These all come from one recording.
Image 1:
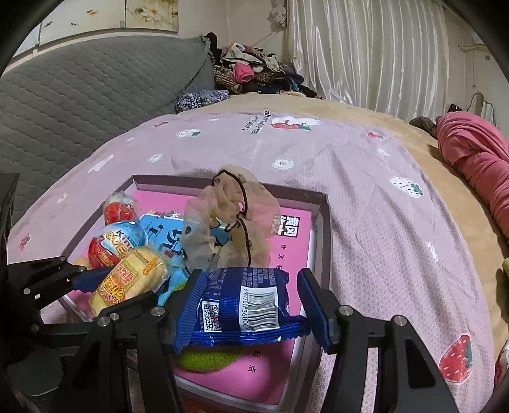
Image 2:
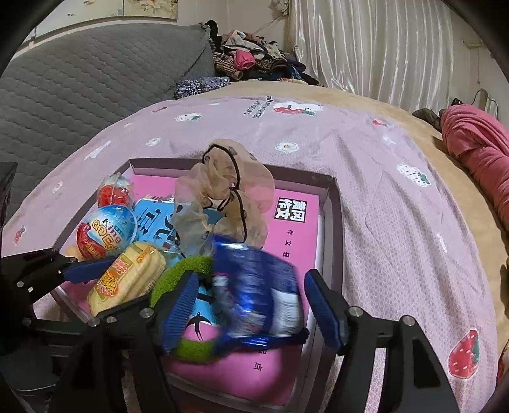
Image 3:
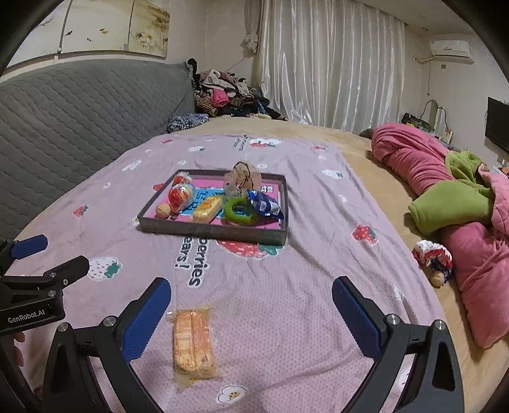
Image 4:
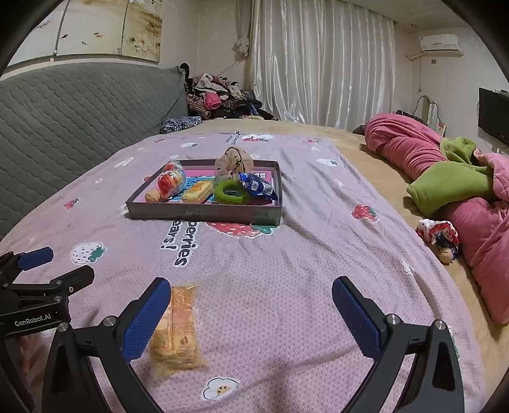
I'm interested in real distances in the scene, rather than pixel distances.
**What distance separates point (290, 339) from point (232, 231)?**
That's roughly 19.4 cm.

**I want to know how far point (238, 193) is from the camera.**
The camera is 37.7 cm from point (238, 193).

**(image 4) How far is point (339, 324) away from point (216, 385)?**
That's roughly 13.2 cm.

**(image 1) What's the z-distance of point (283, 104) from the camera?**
It's 85.4 cm away.

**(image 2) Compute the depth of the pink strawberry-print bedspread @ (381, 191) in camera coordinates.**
It's about 22.0 cm away.

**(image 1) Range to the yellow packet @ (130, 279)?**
Looks like 13.1 cm.

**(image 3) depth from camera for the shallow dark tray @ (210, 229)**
It's roughly 35.0 cm from the lens.

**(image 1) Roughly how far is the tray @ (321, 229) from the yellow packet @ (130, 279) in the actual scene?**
It's about 19.1 cm.

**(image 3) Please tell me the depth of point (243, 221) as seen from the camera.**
It's about 36.8 cm away.

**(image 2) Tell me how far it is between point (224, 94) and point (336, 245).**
Straight line: 85.2 cm.

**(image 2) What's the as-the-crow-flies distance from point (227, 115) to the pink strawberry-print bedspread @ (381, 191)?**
Somewhere around 38.5 cm.

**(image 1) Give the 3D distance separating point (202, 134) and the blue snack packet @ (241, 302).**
Approximately 47.1 cm.

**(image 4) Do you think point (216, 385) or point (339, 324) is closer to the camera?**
Point (216, 385) is in front.

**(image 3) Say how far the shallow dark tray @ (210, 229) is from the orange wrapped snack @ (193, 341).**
About 21.2 cm apart.

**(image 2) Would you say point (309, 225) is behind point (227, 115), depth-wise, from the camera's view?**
Nope.

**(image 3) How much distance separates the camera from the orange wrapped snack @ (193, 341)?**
17.2 cm, roughly.

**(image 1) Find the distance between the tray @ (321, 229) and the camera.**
About 20.2 cm.

